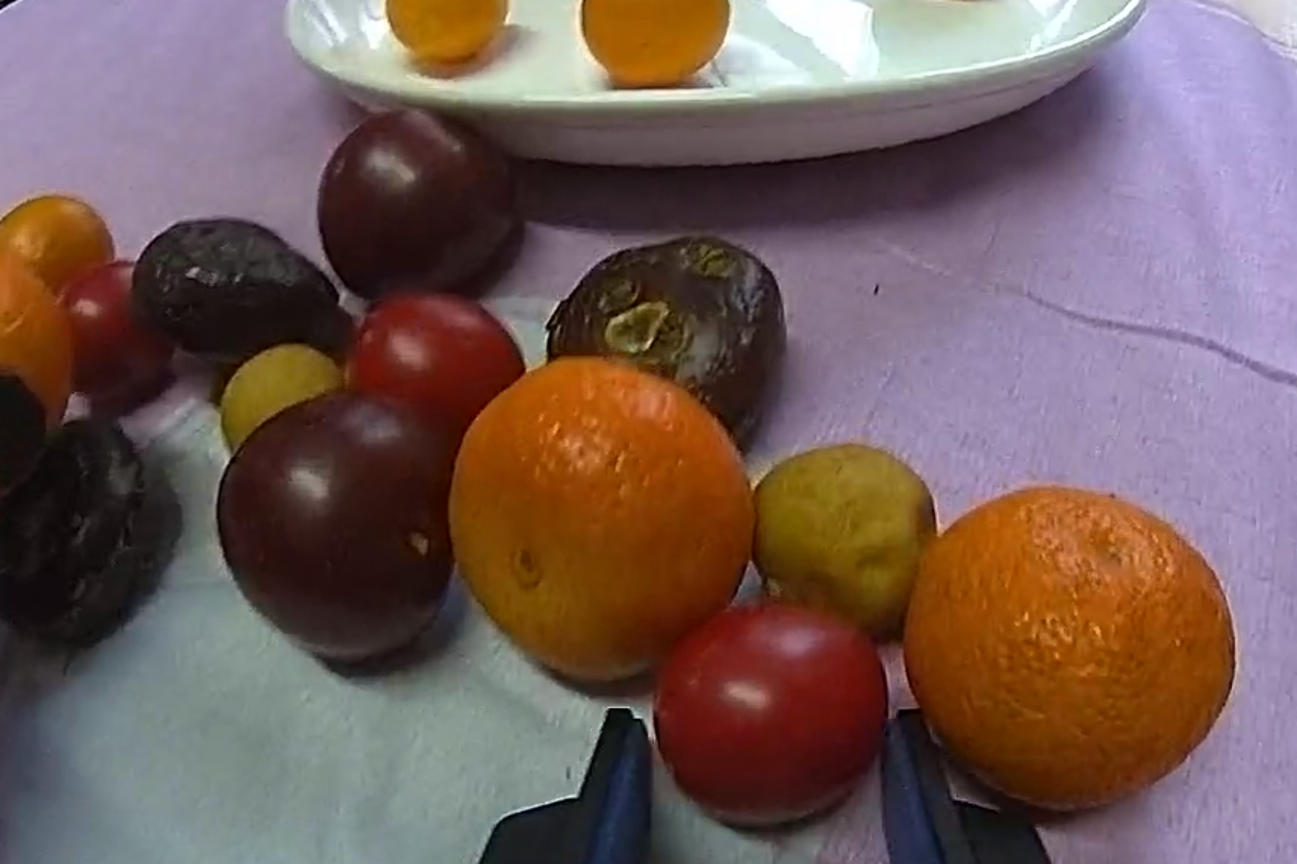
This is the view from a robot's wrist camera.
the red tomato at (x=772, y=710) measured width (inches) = 1
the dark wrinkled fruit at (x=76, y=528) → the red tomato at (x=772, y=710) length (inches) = 5
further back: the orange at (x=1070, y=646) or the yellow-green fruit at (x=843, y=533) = yellow-green fruit
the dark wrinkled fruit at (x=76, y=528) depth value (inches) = 5
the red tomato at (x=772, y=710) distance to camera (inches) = 4
